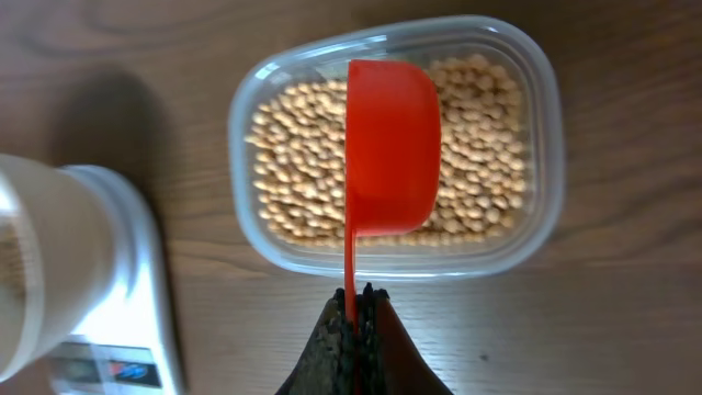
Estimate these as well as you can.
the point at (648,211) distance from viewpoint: 194 mm
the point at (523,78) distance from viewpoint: 149 mm
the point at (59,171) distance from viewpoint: 280 mm
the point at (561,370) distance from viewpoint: 215 mm
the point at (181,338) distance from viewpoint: 315 mm
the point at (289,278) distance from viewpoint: 273 mm
